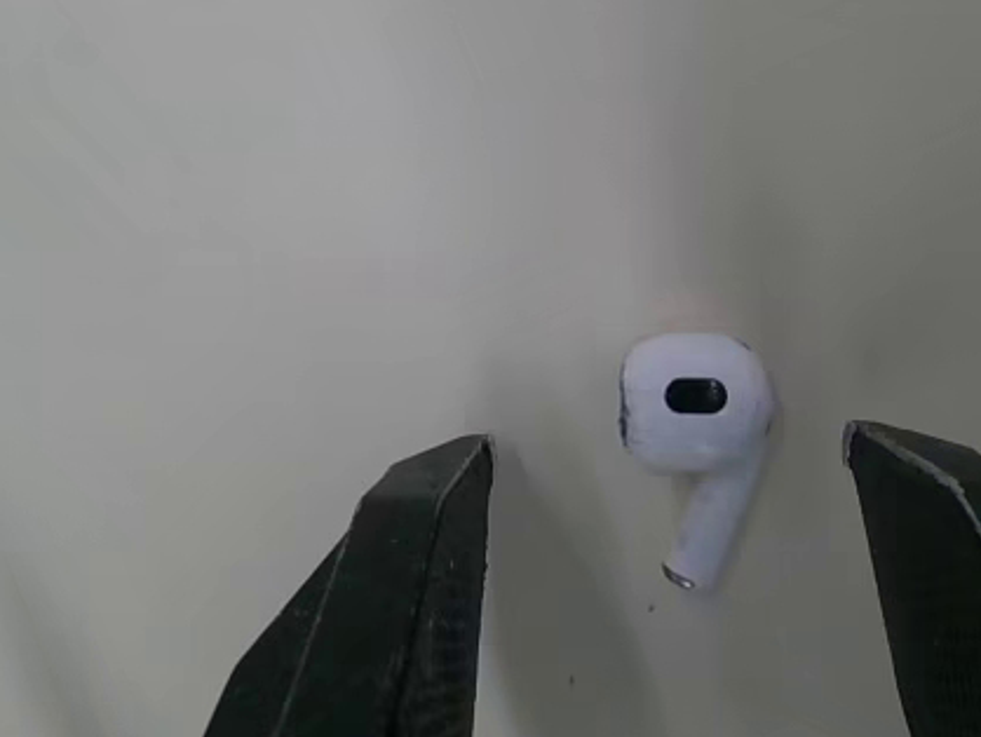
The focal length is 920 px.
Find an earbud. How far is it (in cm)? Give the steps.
Position in the image: (698, 397)
Endpoints: (641, 461), (763, 461)
Span in the image = 763 - 641 = 122 px
Actual span ~ 1.4 cm
Depth = focal length * actual span / span in the image = 920 * 1.4 / 122 = 10.6 cm
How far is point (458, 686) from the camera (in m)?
0.078
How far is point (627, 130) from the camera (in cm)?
9.7
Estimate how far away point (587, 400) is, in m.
0.103
